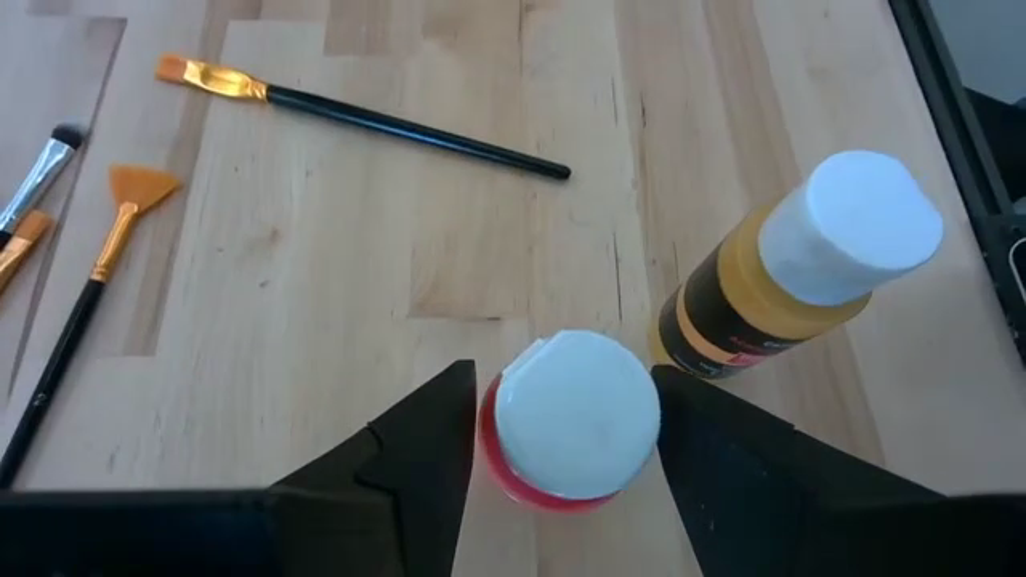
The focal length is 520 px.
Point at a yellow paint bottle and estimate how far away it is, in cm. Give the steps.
Position in the image: (786, 281)
Edge pixels: (747, 218), (828, 330)
Apparent size = sqrt((828 - 747)**2 + (330 - 218)**2) = 138 px
True size ~ 3.1 cm
Distance from the camera = focal length * true size / apparent size = 520 * 3.1 / 138 = 11.7 cm
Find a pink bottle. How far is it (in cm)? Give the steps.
Position in the image: (568, 419)
Edge pixels: (502, 486), (638, 359)
Apparent size = sqrt((638 - 502)**2 + (486 - 359)**2) = 186 px
True size ~ 3.3 cm
Distance from the camera = focal length * true size / apparent size = 520 * 3.3 / 186 = 9.2 cm
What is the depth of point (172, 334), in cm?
18.5
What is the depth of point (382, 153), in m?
0.21
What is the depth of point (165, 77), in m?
0.22
